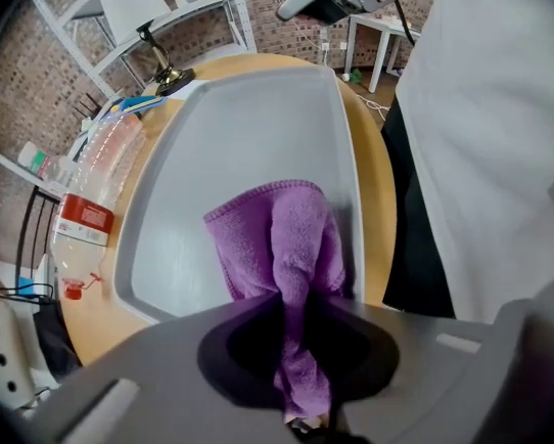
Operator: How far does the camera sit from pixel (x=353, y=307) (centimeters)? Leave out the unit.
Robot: 6.8
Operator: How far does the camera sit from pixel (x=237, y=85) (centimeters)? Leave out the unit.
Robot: 22.2
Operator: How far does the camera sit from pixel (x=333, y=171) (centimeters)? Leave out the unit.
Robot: 14.0
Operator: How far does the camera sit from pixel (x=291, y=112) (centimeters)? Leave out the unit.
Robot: 17.4
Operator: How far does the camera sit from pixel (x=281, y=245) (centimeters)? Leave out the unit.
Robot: 9.7
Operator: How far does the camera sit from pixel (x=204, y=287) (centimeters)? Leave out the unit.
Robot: 12.6
